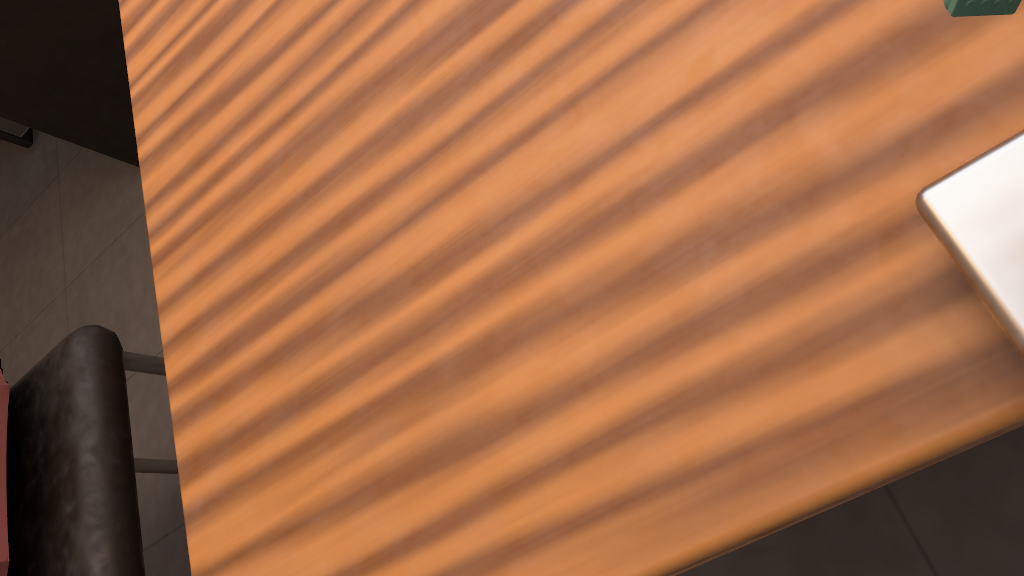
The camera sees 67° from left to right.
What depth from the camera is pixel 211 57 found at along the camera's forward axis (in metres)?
0.901

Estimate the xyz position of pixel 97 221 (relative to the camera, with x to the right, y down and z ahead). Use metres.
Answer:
(-1.379, -0.221, 2.570)

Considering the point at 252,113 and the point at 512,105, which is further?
the point at 252,113

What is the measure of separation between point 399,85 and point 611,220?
0.891 feet

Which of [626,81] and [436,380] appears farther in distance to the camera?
[436,380]

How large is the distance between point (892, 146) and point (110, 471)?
125.4cm

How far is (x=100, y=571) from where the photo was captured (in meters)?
1.174

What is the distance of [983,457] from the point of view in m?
1.015

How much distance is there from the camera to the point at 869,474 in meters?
0.412

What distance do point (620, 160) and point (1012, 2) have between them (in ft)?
1.034

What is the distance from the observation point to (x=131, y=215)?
2448 mm

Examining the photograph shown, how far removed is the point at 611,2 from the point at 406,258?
0.259 m

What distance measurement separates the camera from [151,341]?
2219mm

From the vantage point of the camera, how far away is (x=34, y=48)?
6.488 ft

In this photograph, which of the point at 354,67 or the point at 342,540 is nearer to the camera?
the point at 342,540

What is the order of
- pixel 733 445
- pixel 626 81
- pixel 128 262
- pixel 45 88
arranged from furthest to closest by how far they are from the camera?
pixel 128 262
pixel 45 88
pixel 626 81
pixel 733 445

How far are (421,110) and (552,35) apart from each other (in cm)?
13.7

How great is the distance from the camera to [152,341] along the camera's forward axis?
87.23 inches

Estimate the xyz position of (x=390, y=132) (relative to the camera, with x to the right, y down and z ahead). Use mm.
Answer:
(-109, -139, 692)

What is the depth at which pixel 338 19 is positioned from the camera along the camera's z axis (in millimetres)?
775

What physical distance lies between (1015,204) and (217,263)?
0.698 m

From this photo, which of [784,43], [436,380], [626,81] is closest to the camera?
[784,43]

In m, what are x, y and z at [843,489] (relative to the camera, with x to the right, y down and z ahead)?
(0.180, 0.109, 0.418)
